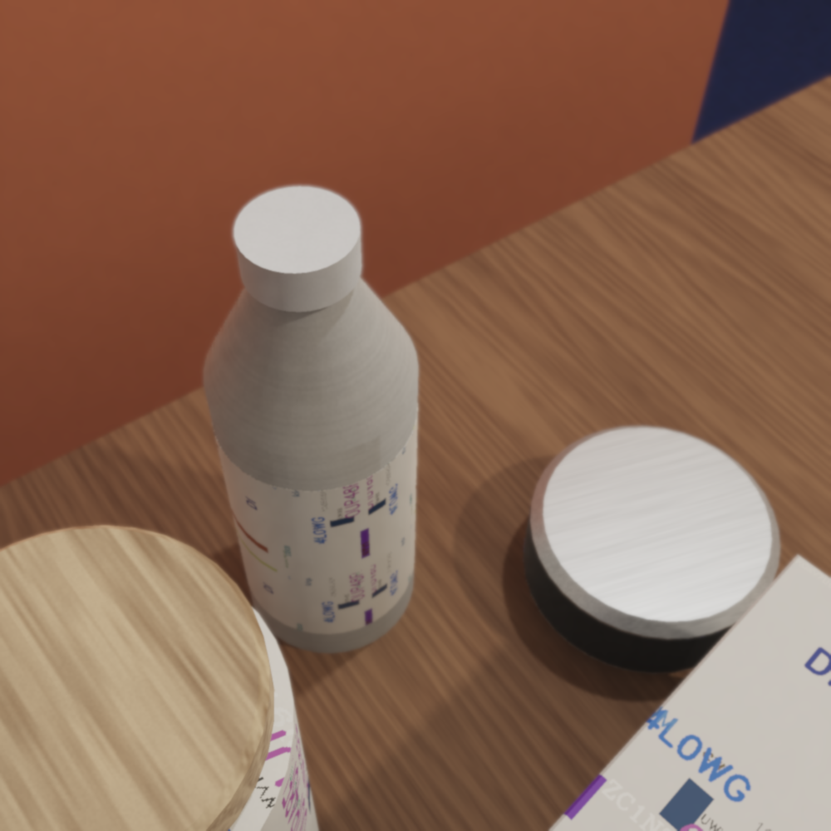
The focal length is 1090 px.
Input: Less than 0.7 metres between the lens and the can near 647,547? (Y/N)
Output: Y
Input: pixel 268,586 further than 0.5 metres from cam
(Y/N)
Output: N
Input: Find the distance between pixel 120,41 and the camera. Reply in plain English.
Output: The depth is 0.507 metres.
Input: How far off is the bottle near 316,426 from whoever took this picture? Reply in plain English.
Output: It's 0.278 metres away.
Input: Please compare pixel 668,159 and pixel 695,730 and say which is nearer to the camera. Reply in plain English.
Output: I'd say pixel 695,730.
